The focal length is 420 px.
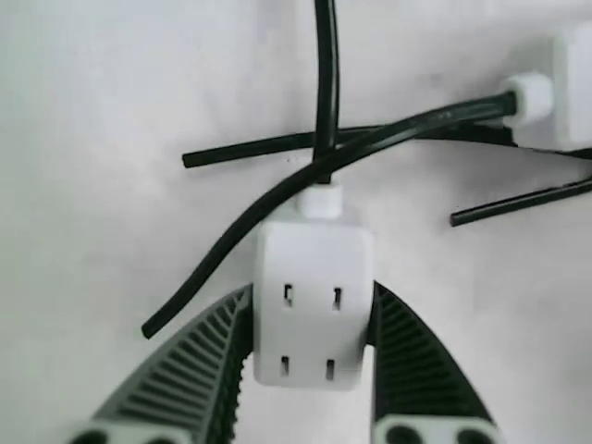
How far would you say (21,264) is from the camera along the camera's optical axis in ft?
0.51

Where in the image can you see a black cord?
(324, 83)

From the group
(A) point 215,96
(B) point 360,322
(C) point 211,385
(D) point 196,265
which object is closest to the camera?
(C) point 211,385

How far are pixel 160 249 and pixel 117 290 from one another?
0.03 meters

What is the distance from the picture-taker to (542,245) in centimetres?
14.2

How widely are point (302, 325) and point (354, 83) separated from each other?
73 mm

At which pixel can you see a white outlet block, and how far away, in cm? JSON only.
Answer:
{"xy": [313, 319], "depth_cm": 11.0}

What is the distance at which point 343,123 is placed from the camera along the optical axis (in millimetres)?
132

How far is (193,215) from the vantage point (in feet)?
0.47

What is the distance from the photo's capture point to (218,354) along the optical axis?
0.314 ft

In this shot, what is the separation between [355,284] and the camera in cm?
10.8

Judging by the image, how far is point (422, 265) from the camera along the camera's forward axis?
0.15 metres

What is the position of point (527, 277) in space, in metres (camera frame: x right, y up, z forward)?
(0.081, -0.019, 0.146)

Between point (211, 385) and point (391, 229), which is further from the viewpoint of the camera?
point (391, 229)

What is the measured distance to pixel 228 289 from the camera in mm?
154

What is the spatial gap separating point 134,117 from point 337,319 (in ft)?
0.29

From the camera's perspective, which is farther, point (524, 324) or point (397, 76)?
point (524, 324)

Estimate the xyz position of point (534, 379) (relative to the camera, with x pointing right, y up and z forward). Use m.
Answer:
(0.091, -0.060, 0.160)

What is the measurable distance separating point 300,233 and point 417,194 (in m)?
0.05
